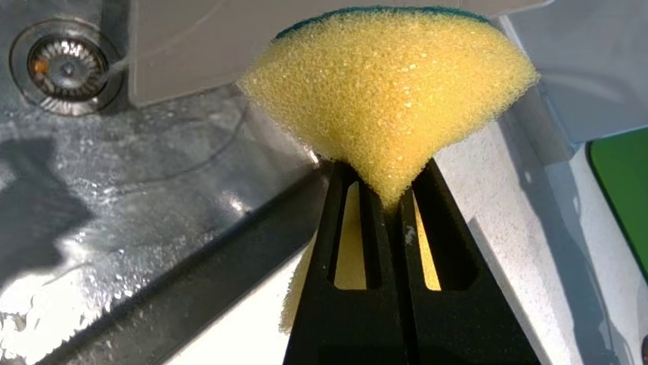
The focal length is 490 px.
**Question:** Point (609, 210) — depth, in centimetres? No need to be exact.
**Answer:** Roughly 62 cm.

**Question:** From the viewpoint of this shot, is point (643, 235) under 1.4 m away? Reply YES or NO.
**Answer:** YES.

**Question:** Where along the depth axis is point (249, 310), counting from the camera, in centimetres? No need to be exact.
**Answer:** Roughly 35 cm.

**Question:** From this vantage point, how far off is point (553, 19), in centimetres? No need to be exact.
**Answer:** Roughly 47 cm.

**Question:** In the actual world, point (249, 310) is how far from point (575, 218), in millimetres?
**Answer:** Roughly 415 mm.

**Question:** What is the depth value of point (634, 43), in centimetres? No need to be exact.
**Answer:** Roughly 43 cm.

